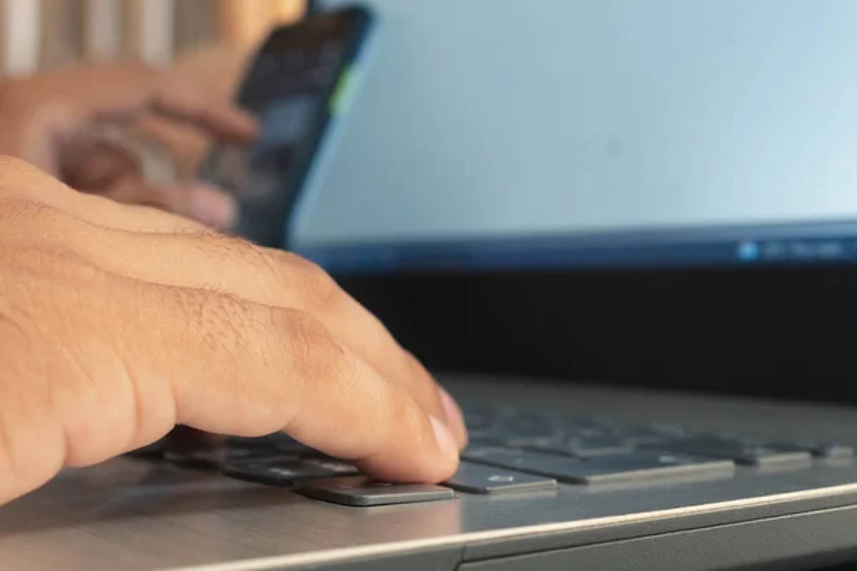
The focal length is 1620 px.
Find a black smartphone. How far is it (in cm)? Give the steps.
Location: (289, 117)
Endpoints: (237, 234), (343, 9)
Apparent size = √((343 - 237)² + (234 - 9)²) = 249 px
Physical size ≈ 11.0 cm
Distance = focal length × physical size / apparent size = 1620 × 11.0 / 249 = 71.6 cm
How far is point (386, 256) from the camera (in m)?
0.700
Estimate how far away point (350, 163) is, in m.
0.722
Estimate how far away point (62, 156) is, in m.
0.786
